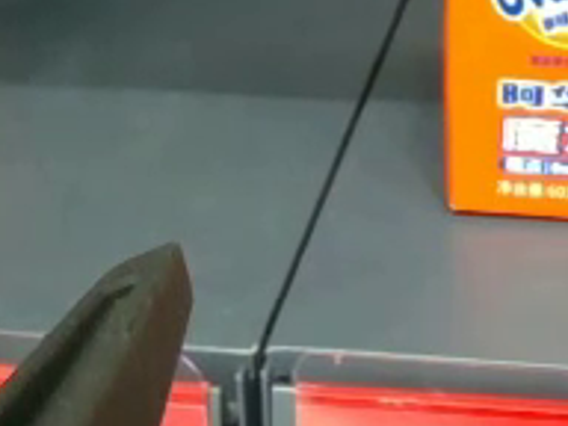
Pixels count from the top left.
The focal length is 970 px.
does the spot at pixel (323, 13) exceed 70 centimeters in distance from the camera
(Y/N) N
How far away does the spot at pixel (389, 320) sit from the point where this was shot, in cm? The depth is 24.9 centimeters.
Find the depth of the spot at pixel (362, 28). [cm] 40.0 centimeters from the camera.
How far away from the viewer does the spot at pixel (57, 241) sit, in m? Depth: 0.302 meters.
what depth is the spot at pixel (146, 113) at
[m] About 0.360 meters.
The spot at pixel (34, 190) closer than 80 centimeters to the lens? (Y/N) Y
